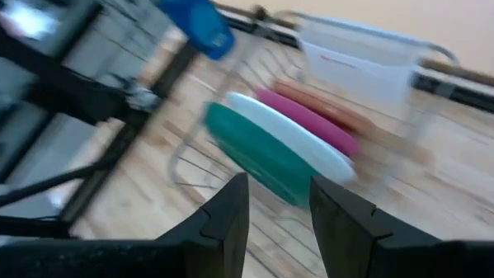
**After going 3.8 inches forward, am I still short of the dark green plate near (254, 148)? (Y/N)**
Y.

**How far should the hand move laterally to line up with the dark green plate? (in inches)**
Left: 0.4 inches.

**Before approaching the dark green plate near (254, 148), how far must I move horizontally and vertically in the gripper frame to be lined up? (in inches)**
Left: 0.4 inches / down: 2.4 inches.

